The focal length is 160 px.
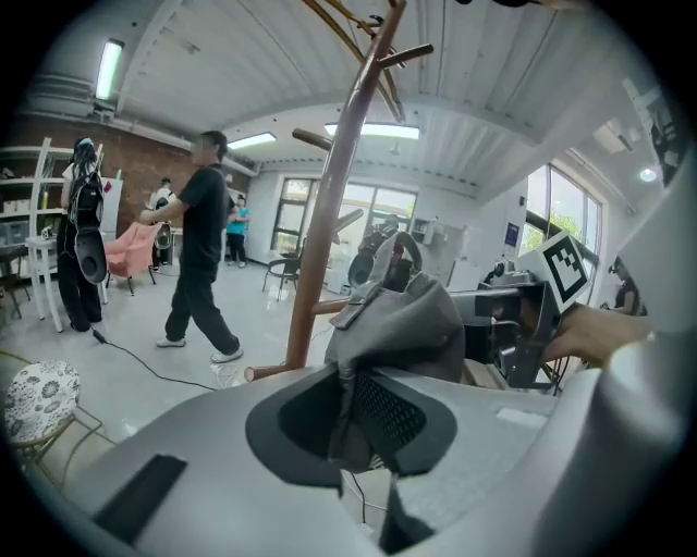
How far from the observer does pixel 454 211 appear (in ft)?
9.209

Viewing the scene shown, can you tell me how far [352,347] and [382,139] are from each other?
323.6cm

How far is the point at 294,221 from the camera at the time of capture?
159.42 inches

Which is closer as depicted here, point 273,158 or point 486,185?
point 486,185

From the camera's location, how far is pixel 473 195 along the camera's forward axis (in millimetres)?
2660

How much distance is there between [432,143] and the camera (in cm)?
193.4

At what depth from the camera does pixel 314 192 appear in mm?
3787

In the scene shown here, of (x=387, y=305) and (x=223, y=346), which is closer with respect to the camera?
(x=387, y=305)

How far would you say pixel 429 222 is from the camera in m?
2.715

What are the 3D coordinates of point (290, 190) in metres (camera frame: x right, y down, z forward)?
(-1.550, -2.379, 3.961)

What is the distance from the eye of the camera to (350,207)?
11.716 feet

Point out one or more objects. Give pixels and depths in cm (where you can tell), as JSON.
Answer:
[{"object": "person", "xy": [200, 256]}, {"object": "fabric", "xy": [387, 326], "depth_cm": 9.7}]

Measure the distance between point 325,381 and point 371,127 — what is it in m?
2.461

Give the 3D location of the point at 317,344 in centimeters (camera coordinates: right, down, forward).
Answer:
(-33.7, 71.2, 171.7)

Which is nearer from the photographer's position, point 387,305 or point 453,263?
point 387,305

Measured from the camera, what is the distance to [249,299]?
2.229 meters

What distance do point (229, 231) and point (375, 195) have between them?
11.442 ft

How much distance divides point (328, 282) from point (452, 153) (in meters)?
3.309
